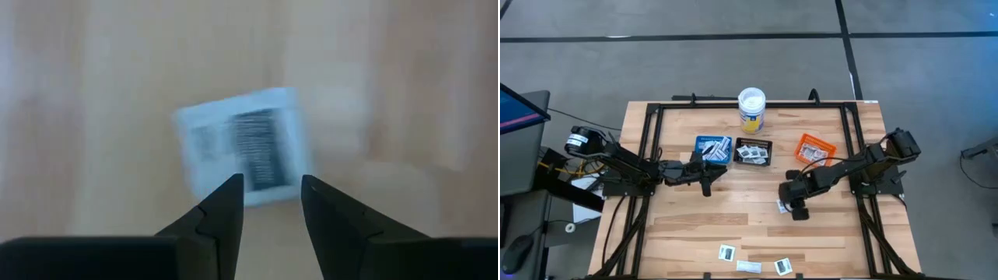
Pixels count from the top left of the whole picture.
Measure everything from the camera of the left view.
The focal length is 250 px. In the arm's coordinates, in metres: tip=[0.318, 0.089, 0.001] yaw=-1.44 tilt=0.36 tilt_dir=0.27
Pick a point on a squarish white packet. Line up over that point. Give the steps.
Squarish white packet: at (243, 145)
Going straight down, the gripper lands at: (274, 182)
Offset right in the image ~ -0.015 m
Offset up in the image ~ 0.017 m
Image right, in the arm's axes = (cos(yaw), sin(yaw)) = (cos(-1.44), sin(-1.44)) = (0.130, -0.991)
Image up, in the arm's axes = (-sin(yaw), cos(yaw)) = (0.991, 0.130)
Move = offset right * image right + offset up * image up = -0.015 * (0.130, -0.991) + 0.017 * (0.991, 0.130) = (0.015, 0.017) m
New position = tip + move = (0.318, 0.089) + (0.015, 0.017) = (0.333, 0.106) m
Distance to move = sqrt(0.015**2 + 0.017**2) = 0.023 m
Lined up before moving (within 0.02 m)? 0.023 >= 0.02, so no
